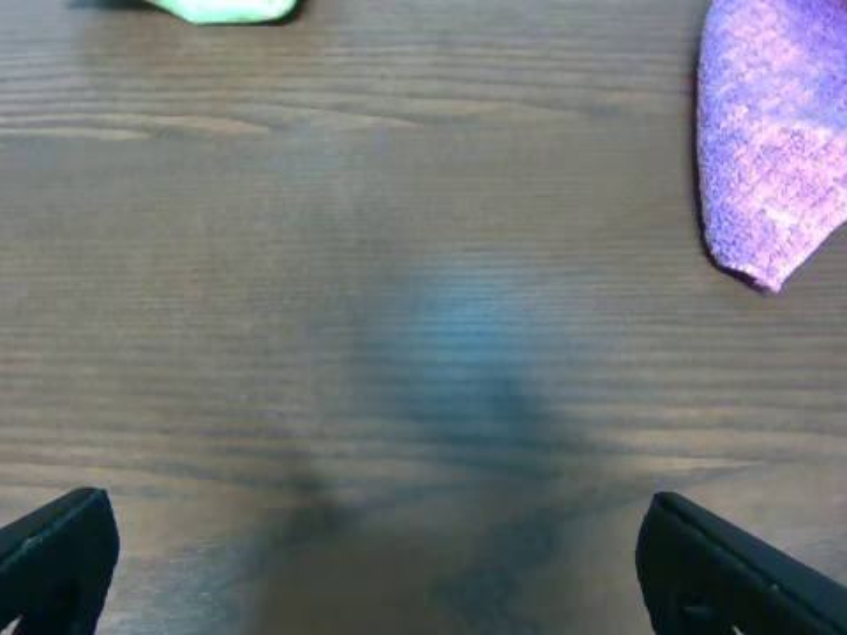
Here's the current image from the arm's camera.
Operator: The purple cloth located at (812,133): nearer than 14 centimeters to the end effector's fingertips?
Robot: no
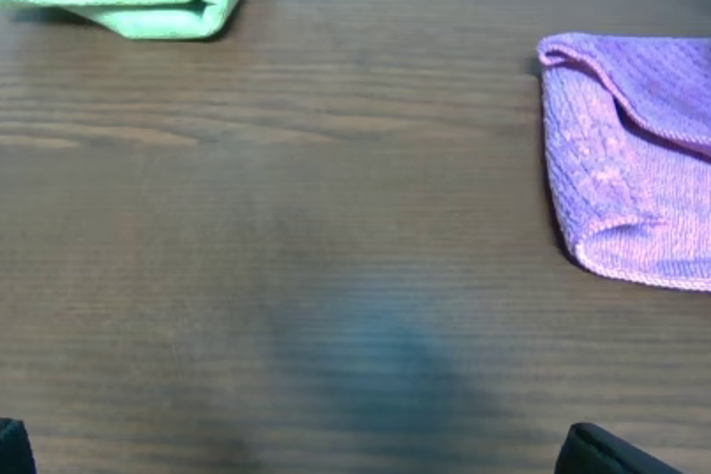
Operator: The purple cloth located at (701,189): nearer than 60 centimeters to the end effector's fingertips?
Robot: yes
